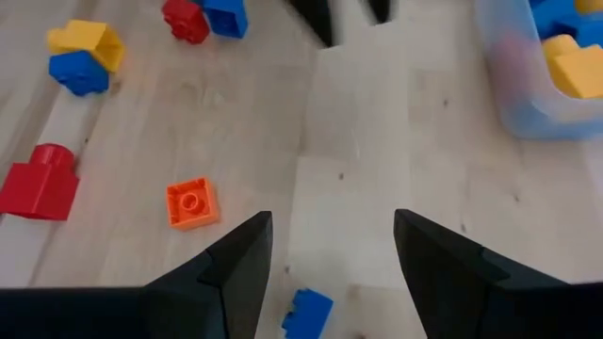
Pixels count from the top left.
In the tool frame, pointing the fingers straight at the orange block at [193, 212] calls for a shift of 3.6 inches left and 2.0 inches down.
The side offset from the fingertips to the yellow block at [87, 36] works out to 8.1 inches left.
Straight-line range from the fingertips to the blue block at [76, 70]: 10.8 inches.
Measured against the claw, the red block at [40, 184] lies left.
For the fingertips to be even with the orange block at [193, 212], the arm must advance 4.1 inches.
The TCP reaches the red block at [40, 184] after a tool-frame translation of 8.0 inches left, 1.3 inches down and 4.3 inches forward.
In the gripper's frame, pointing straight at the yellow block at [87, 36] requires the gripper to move up.
